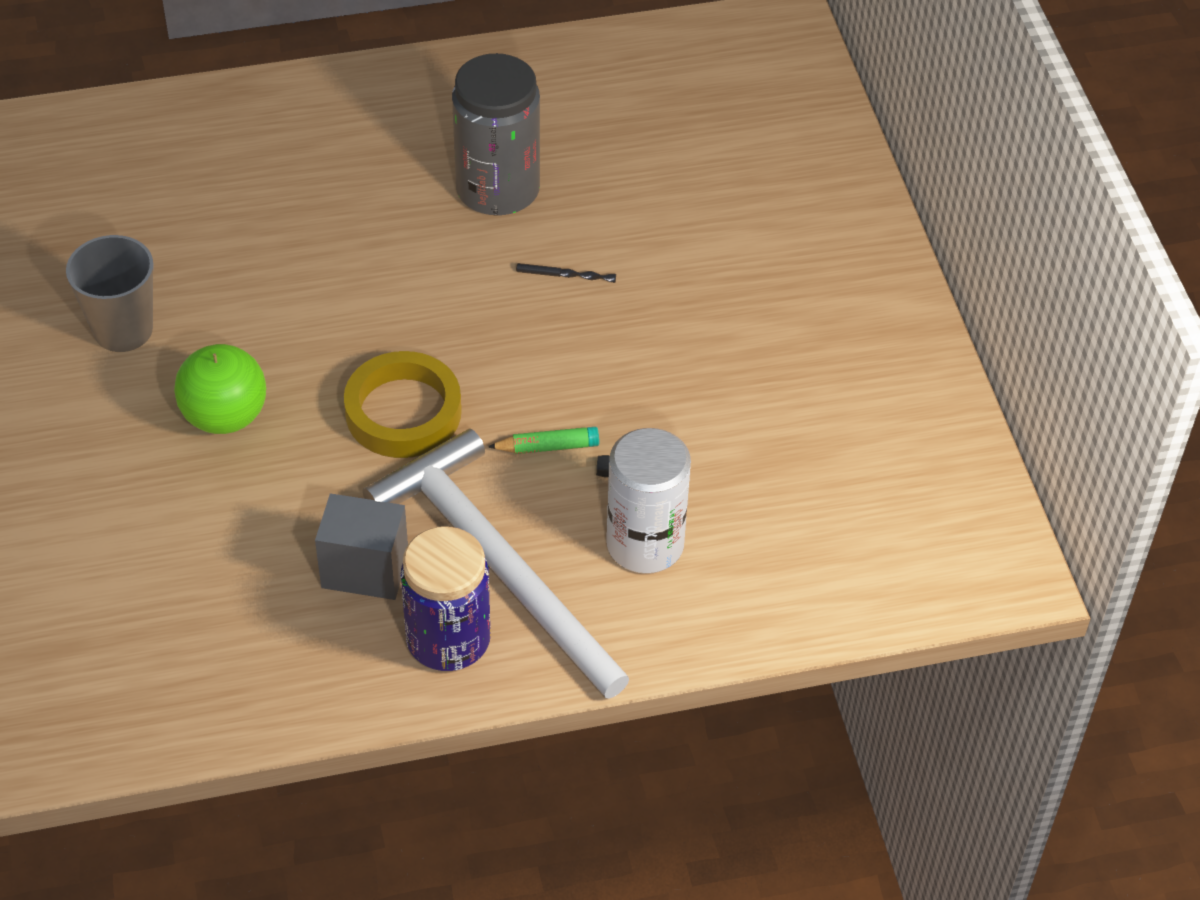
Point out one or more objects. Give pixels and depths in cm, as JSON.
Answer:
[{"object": "marker", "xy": [549, 440], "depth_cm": 203.0}, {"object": "jar", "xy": [446, 598], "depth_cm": 181.7}]

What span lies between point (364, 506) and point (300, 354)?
244 mm

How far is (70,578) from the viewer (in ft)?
6.40

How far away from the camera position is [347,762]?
186.1 centimetres

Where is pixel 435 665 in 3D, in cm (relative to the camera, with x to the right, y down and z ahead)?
(-13.3, 17.5, 188.9)

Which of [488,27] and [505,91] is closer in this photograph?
[505,91]

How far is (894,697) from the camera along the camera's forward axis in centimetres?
263.2

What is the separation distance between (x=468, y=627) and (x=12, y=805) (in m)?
0.38

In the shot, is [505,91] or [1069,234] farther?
[505,91]

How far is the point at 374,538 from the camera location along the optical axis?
1.90 m

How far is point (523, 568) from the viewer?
6.348ft

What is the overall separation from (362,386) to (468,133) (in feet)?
0.86

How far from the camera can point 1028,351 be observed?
78.95 inches

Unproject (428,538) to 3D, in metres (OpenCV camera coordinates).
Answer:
(-0.136, 0.070, 1.840)

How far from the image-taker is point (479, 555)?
1831 millimetres

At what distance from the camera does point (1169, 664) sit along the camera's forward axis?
2952 millimetres

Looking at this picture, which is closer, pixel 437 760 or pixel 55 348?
pixel 55 348

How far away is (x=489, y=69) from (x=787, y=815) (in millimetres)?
1088
